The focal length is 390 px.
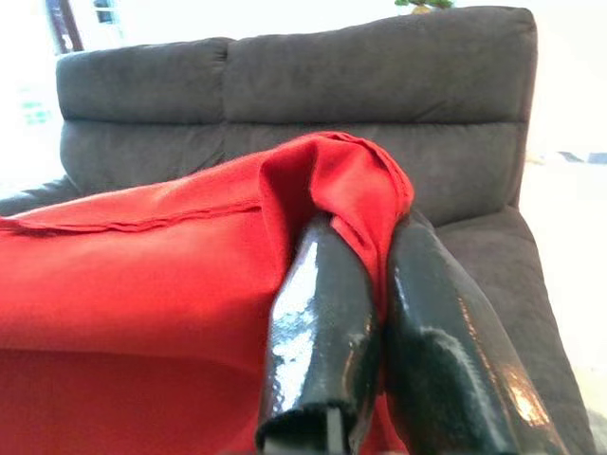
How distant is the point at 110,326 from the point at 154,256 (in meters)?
0.017

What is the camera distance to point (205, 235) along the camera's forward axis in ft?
0.291

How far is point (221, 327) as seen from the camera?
0.074 meters

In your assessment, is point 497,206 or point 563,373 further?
point 497,206

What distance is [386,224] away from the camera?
0.225 feet

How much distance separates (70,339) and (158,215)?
0.111 feet

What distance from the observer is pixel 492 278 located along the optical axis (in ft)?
1.819

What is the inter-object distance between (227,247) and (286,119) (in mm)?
822

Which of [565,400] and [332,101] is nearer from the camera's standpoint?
[565,400]

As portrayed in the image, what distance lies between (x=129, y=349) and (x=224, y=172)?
4.7 centimetres

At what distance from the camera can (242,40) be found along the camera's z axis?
89.9 centimetres

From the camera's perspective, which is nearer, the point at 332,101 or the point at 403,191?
the point at 403,191

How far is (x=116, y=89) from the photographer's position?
3.394 ft

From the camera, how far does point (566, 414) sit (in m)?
0.364

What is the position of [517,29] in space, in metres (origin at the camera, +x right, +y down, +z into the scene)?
(0.386, -0.349, 0.687)

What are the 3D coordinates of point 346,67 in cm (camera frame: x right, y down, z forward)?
(9.0, -32.1, 78.7)

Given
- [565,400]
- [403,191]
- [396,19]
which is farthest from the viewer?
[396,19]

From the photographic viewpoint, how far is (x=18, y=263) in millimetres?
95

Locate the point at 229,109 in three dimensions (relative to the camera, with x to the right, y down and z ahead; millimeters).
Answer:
(-176, -277, 929)

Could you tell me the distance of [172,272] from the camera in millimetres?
83

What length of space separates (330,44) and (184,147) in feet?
1.497

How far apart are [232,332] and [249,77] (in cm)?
87.7

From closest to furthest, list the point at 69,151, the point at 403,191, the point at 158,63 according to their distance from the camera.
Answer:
the point at 403,191 → the point at 158,63 → the point at 69,151
